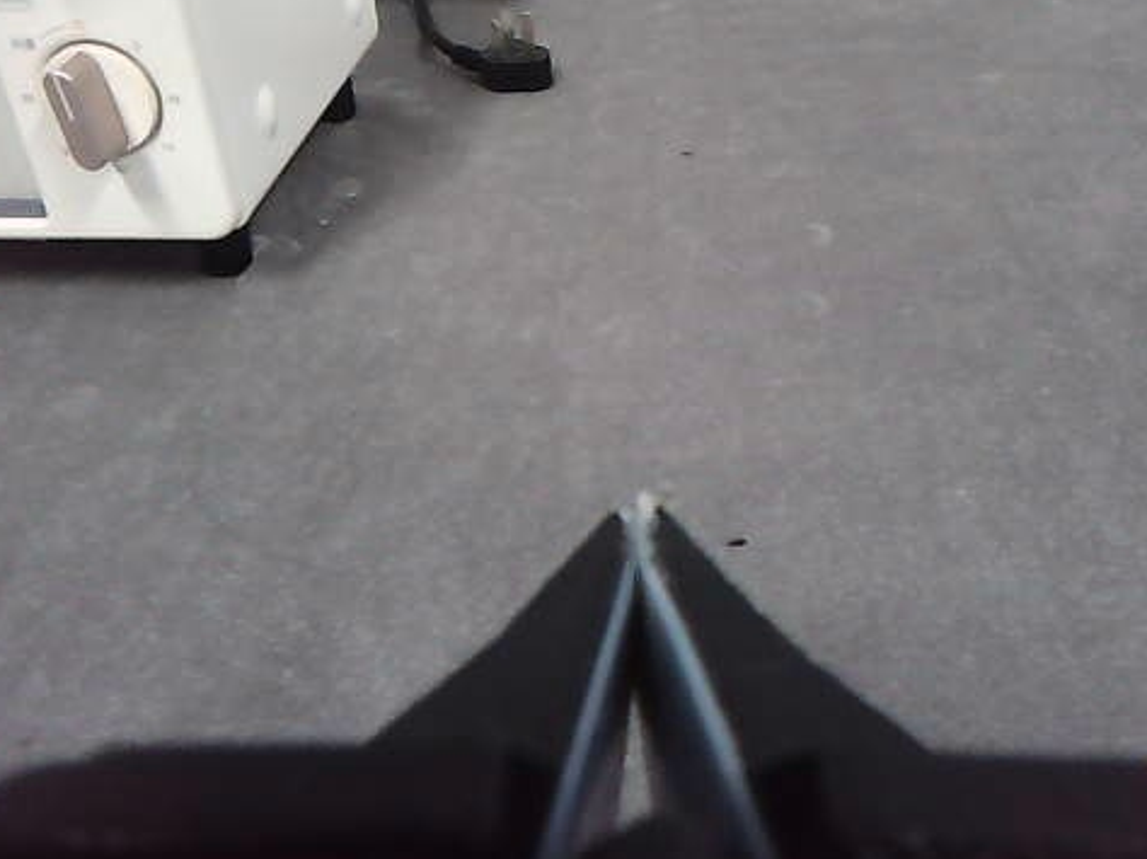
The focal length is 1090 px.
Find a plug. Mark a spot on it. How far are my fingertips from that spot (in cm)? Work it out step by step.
Where the fingertips would meet: at (645, 536), depth ≈ 13.4 cm
Plug: at (516, 64), depth ≈ 55.0 cm
Ahead = object depth - fingertip depth = 55.0 - 13.4 = 41.6 cm
Right of the fingertips ≈ -6.5 cm
Down from the fingertips ≈ -15.8 cm
Total distance = √(ahead² + right² + down²) = √(41.6² + (-6.5)² + (-15.8)²) = 45.0 cm
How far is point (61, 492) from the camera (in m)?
0.309
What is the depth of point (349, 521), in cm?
29.8
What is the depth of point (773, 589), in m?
0.277
